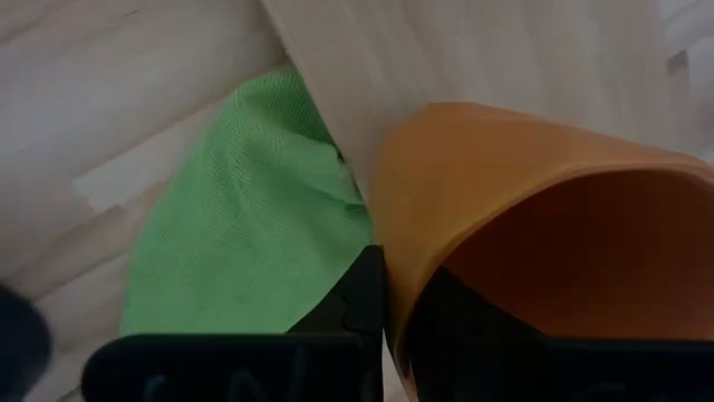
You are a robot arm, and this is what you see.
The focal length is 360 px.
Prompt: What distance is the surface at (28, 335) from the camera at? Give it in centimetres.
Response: The surface at (28, 335) sits about 19.8 centimetres away.

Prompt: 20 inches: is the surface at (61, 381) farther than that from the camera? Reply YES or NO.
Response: NO

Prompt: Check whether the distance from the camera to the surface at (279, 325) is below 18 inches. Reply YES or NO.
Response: YES

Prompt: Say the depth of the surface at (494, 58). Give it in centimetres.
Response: Maybe 20.1 centimetres.

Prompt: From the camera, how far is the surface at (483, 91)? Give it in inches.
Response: 8.1 inches from the camera.

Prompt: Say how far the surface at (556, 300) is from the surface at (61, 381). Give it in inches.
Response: 11.5 inches or so.

